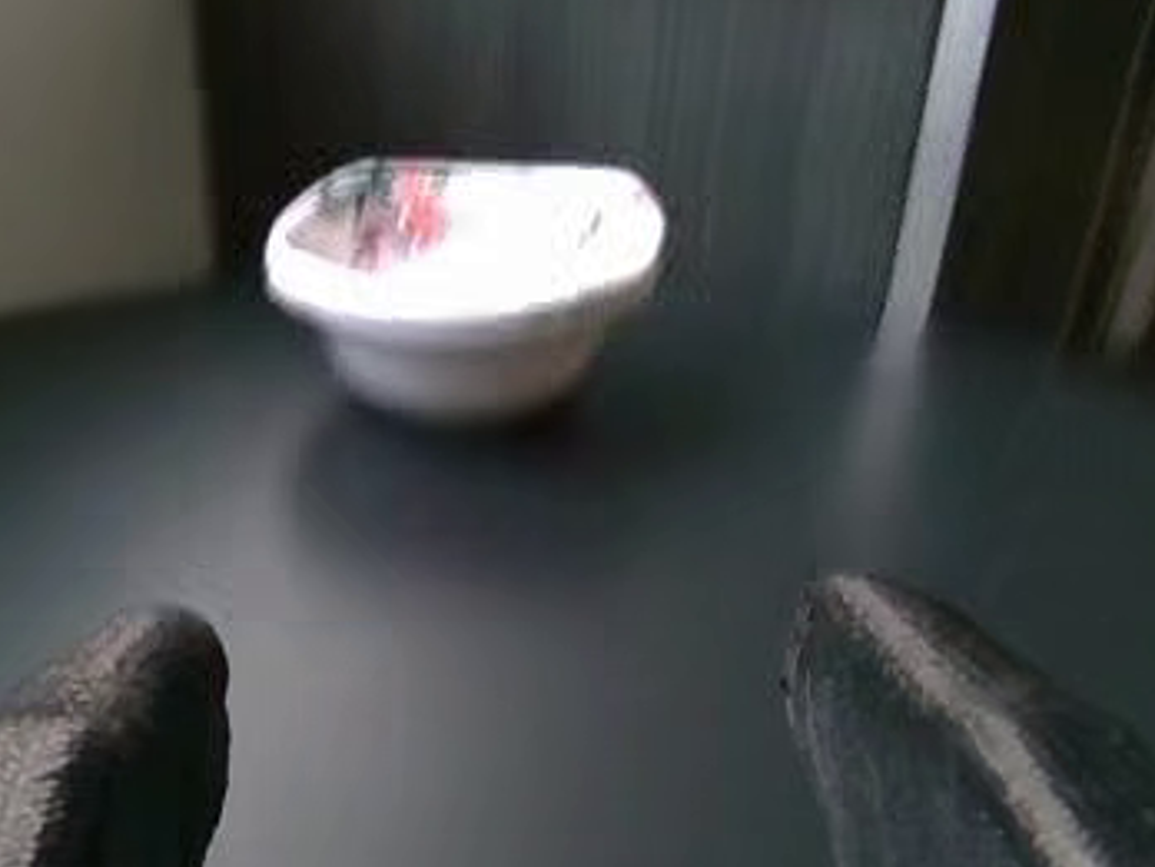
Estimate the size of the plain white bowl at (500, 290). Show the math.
Actual size ≈ 13.5 cm
Endpoints: (270, 290), (648, 290)
Size in the image = 648 - 270 = 378 px
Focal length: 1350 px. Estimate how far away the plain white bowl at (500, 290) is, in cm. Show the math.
Distance from the camera = focal length · actual size / size in the image = 1350 · 13.5 / 378 = 48.2 cm
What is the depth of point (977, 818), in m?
0.072
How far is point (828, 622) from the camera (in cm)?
9.7
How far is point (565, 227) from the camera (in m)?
0.526
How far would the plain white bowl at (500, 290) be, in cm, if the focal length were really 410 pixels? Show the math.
Distance from the camera = focal length · actual size / size in the image = 410 · 13.5 / 378 = 14.6 cm
